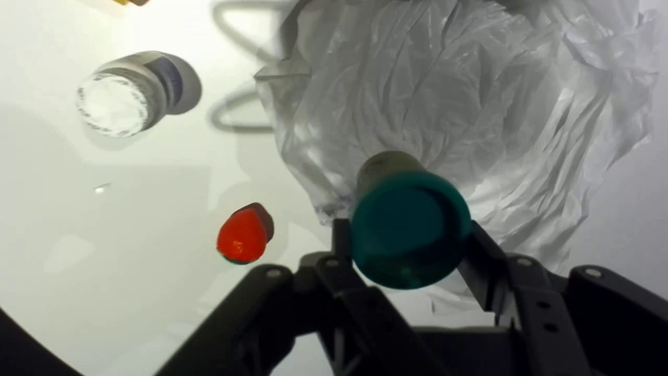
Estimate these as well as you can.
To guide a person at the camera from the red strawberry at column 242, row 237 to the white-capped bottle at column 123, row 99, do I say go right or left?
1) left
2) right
1

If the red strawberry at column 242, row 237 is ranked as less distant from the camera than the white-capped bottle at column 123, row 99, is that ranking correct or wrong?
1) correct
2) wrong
2

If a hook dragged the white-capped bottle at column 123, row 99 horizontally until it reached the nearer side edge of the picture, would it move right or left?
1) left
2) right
1

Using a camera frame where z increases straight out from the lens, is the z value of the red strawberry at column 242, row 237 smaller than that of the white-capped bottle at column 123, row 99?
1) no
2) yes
1

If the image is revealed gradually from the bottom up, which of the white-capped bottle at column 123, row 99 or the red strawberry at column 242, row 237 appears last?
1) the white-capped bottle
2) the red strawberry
1

